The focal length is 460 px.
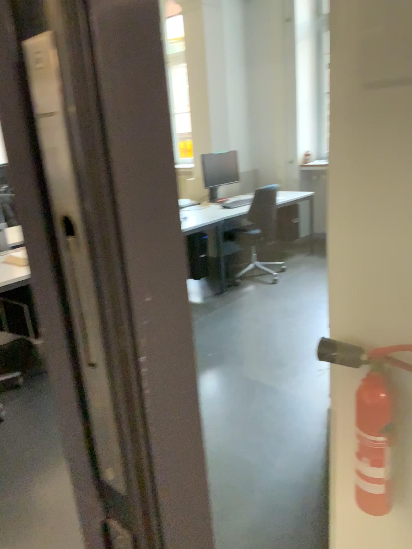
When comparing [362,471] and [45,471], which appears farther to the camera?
[45,471]

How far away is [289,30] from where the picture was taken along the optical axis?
210 cm

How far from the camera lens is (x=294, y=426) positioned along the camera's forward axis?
2385 mm

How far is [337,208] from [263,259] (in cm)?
135

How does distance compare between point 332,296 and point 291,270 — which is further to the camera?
point 291,270

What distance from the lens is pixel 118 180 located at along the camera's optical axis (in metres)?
0.28

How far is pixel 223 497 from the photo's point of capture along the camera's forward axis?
2.02 m

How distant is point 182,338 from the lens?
0.34m

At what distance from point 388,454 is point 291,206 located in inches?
52.9

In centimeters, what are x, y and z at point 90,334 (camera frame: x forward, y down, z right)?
(33, 5, -8)

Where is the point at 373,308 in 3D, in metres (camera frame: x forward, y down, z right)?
(1.24, 0.11, 0.45)

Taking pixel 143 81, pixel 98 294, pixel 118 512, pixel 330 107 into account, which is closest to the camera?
pixel 143 81

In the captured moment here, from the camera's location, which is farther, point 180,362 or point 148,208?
point 180,362

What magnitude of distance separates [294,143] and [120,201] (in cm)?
208

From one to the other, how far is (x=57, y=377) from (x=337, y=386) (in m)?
1.05

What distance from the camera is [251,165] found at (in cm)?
241

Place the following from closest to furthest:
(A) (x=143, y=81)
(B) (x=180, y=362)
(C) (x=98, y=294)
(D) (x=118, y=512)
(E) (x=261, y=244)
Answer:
(A) (x=143, y=81) → (C) (x=98, y=294) → (B) (x=180, y=362) → (D) (x=118, y=512) → (E) (x=261, y=244)

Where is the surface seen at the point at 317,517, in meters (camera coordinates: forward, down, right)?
(1.82, 0.99, 0.45)

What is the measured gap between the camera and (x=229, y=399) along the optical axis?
8.91 ft

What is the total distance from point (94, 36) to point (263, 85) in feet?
7.00

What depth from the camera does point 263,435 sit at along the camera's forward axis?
2.35 metres

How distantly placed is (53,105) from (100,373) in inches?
7.5

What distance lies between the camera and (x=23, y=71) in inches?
11.7
